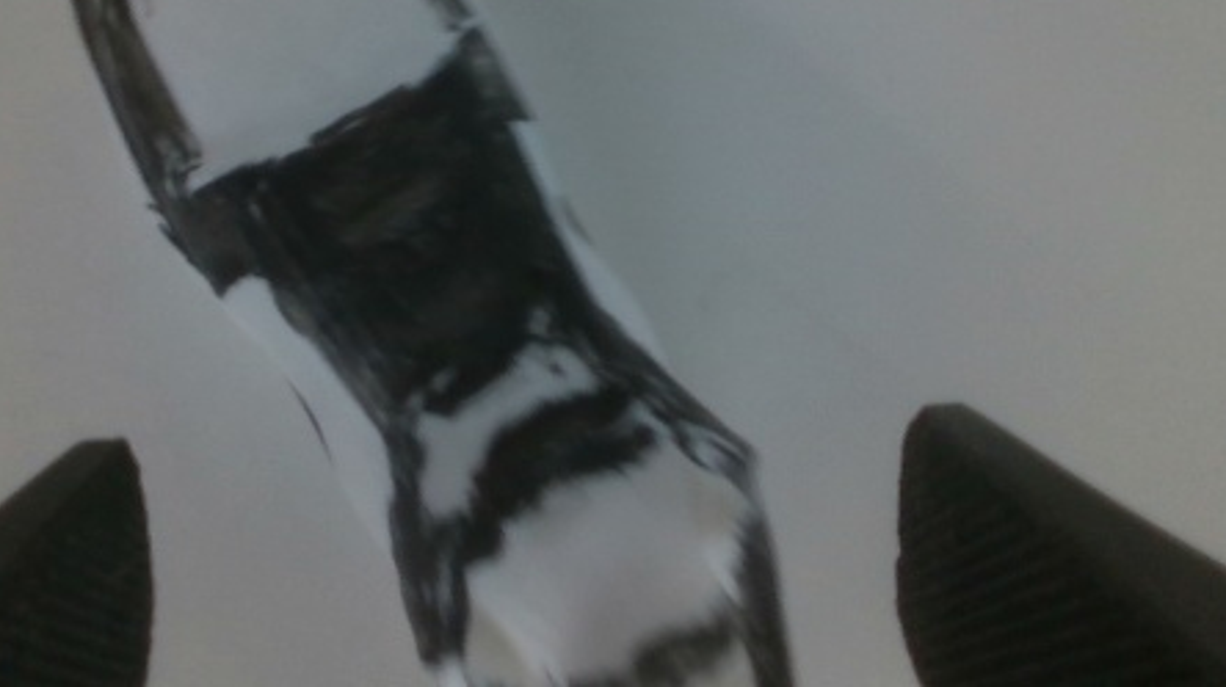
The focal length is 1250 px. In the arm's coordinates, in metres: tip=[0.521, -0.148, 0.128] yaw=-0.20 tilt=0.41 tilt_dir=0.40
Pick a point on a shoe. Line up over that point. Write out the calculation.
Shoe: pixel (550, 489)
Spot straight below the gripper: (420, 394)
Gap right in the image ≈ 0.013 m
Gap up in the image ≈ -0.011 m
Image right, in the arm's axes = (cos(yaw), sin(yaw)) = (cos(-0.20), sin(-0.20)) = (0.980, -0.199)
Image up, in the arm's axes = (-sin(yaw), cos(yaw)) = (0.199, 0.980)
Move = gap right * image right + gap up * image up = 0.013 * (0.980, -0.199) + (-0.011) * (0.199, 0.980) = (0.011, -0.013) m
New position = tip + move = (0.521, -0.148) + (0.011, -0.013) = (0.532, -0.161) m
Distance to move = sqrt(0.011^2 + (-0.013)^2) = 0.017 m
Lined up already (within 0.02 m)? 0.017 < 0.02, so yes
